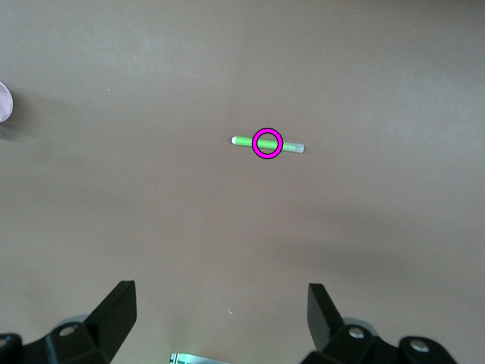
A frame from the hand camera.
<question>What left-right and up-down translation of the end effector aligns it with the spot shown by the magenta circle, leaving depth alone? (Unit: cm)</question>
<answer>5.6 centimeters right / 8.8 centimeters up</answer>
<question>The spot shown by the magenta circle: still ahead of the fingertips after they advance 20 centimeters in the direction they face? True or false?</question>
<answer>true</answer>
